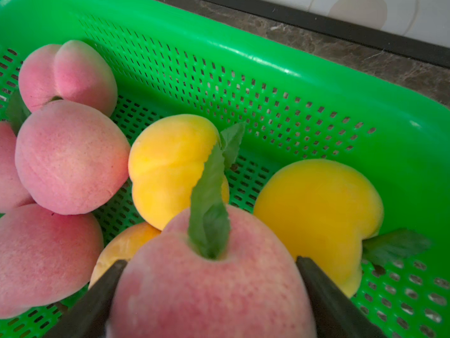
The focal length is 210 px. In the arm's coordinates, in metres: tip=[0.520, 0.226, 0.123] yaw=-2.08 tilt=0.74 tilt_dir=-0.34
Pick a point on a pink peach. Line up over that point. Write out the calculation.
Pink peach: at (206, 298)
Where the gripper would land: (214, 269)
Offset right in the image ≈ 0.003 m
Offset up in the image ≈ 0.002 m
Image right, in the arm's axes = (cos(yaw), sin(yaw)) = (cos(-2.08), sin(-2.08)) = (-0.487, -0.873)
Image up, in the arm's axes = (-sin(yaw), cos(yaw)) = (0.873, -0.487)
Move = offset right × image right + offset up × image up = 0.003 × (-0.487, -0.873) + 0.002 × (0.873, -0.487) = (0.000, -0.004) m
New position = tip + move = (0.520, 0.226) + (0.000, -0.004) = (0.520, 0.222) m
Length of the move = √(0.000² + (-0.004)²) = 0.004 m
Lined up to begin with (within 0.02 m)? 0.004 < 0.02, so yes
